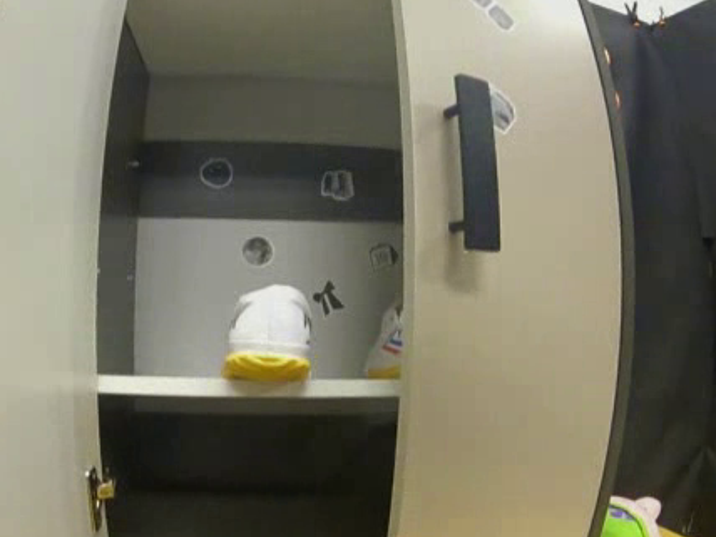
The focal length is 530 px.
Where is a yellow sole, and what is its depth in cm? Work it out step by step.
Position in the image: (246, 365)
Endpoints: (223, 367), (310, 367)
Span in pixels = 310 - 223 = 87 px
Actual span ~ 6.4 cm
Depth = focal length * actual span / span in pixels = 530 * 6.4 / 87 = 39.0 cm
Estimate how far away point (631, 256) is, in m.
0.414
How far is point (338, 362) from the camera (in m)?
0.701
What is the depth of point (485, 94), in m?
0.345
